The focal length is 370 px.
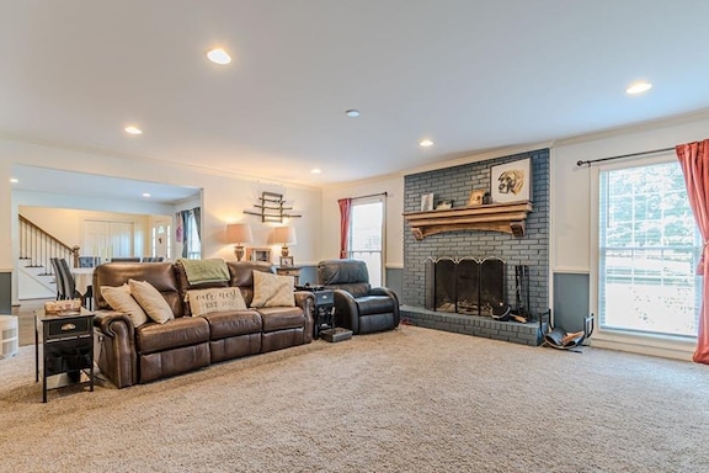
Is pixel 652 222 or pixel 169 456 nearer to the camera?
pixel 169 456

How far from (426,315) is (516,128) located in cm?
282

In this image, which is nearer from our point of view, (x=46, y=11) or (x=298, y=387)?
(x=46, y=11)

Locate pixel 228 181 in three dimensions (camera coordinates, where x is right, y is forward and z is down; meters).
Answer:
(-2.16, 6.37, -0.93)

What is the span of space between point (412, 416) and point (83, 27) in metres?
3.30

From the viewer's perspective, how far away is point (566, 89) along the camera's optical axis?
329 cm

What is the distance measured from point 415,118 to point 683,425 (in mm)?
3275

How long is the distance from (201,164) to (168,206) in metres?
4.33

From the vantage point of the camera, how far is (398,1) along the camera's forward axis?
2.14 metres

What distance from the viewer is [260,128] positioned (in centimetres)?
426

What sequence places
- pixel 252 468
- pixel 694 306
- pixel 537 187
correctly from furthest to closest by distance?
pixel 537 187
pixel 694 306
pixel 252 468

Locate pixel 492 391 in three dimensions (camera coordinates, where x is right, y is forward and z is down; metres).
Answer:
(1.12, 3.01, 1.25)

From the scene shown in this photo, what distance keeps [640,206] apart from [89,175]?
23.1 ft

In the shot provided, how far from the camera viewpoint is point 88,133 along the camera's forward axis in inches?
172

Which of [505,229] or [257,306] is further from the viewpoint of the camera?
[505,229]

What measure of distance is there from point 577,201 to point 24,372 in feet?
20.3

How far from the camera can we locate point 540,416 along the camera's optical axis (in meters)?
2.55

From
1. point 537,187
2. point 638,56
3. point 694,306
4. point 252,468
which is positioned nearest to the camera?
point 252,468

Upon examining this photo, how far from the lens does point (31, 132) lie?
429 cm

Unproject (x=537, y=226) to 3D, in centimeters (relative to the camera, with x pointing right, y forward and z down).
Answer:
(240, 496, -13)

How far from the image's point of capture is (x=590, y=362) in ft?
12.5

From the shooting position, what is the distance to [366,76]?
3.04 metres

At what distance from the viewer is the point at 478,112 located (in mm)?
3815
